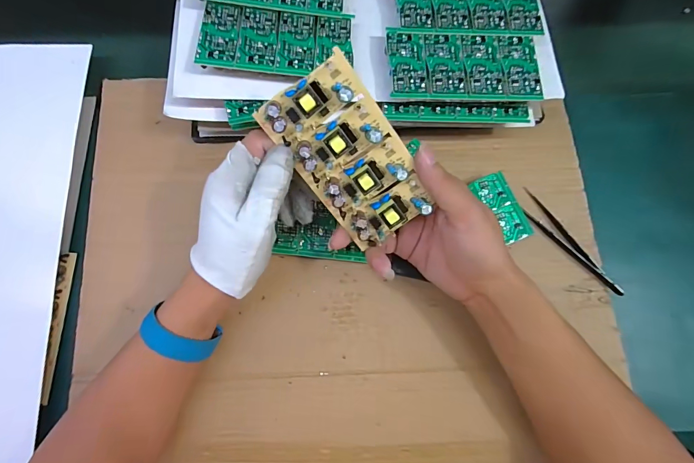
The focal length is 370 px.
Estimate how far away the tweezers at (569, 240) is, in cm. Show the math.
Edges: (524, 190), (624, 293)
Physical size parallel to the image plane ~ 14.0 cm
Size in pixels = sqrt((624 - 524)**2 + (293 - 190)**2) = 144 px
Distance = focal length * physical size / size in pixels = 370 * 14.0 / 144 = 36.0 cm
